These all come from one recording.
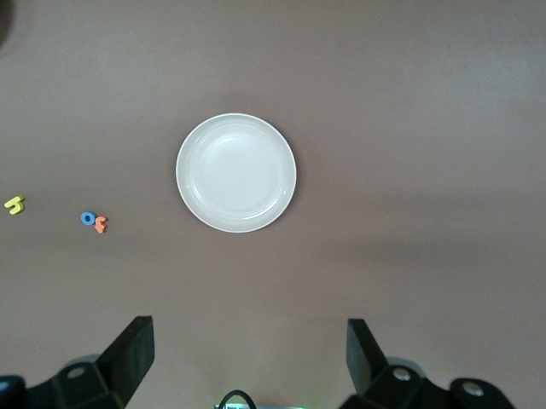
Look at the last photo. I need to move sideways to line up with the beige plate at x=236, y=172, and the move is 2.0 inches left.
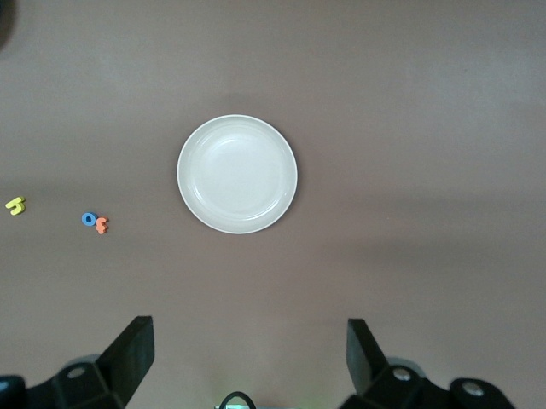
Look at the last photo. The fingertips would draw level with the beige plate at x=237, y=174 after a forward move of 16.2 inches.
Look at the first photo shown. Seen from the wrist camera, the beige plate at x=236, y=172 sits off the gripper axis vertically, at 2.7 inches up.
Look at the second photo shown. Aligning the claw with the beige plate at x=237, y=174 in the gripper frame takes 1.9 inches left and 2.6 inches up.
